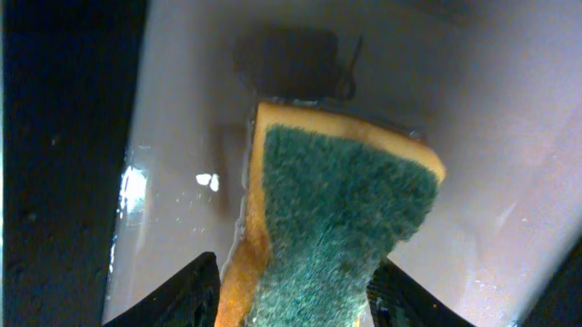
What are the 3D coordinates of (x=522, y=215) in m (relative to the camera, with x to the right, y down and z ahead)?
(0.088, 0.020, 0.112)

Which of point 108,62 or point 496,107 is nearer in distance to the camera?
point 108,62

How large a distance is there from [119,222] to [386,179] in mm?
95

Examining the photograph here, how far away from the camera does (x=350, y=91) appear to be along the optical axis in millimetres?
95

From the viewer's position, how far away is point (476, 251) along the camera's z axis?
117 mm

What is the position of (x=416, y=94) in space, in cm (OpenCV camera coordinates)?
(4.0, -2.3, 9.6)

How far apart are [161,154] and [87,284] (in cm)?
5.3

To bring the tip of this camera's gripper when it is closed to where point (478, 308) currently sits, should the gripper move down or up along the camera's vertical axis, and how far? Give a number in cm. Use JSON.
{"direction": "down", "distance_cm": 2.9}

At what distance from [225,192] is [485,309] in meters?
0.122

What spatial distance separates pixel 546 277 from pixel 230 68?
0.150 meters

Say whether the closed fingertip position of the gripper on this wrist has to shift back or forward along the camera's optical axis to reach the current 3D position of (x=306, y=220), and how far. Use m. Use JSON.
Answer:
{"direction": "back", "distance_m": 0.017}

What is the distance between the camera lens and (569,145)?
0.103 metres

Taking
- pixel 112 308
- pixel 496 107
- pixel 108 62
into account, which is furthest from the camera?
pixel 112 308

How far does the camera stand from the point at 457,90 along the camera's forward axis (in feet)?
0.315

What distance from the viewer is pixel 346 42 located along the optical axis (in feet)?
0.297

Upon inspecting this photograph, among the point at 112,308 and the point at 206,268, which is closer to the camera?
the point at 206,268

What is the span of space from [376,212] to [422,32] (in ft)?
0.188

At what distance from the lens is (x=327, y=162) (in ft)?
0.241

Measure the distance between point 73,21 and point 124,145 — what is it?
0.042 m

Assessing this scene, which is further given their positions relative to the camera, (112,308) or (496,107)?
(112,308)

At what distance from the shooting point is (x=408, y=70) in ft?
0.307

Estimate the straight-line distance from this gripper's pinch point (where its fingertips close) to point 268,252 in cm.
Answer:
1.8

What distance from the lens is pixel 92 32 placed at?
0.229 feet

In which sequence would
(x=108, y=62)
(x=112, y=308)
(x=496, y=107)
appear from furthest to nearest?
(x=112, y=308) > (x=496, y=107) > (x=108, y=62)

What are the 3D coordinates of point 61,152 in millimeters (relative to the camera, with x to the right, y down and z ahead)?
(-58, -3, 73)

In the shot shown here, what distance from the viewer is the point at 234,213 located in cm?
10.9

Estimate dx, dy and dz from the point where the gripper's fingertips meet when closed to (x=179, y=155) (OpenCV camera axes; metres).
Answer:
(-0.038, -0.036, 0.005)
